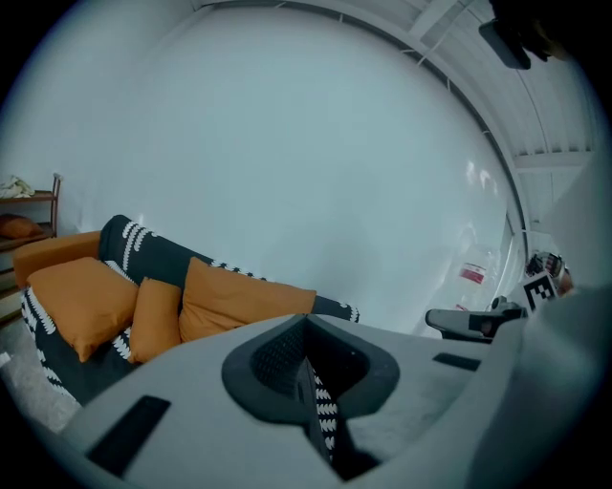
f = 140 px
Locate any orange cushions with one point.
(220, 302)
From the viewpoint of this shot, is pixel (363, 264) under 130 centimeters away?
yes
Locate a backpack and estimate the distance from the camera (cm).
I don't see the backpack anywhere in the frame.
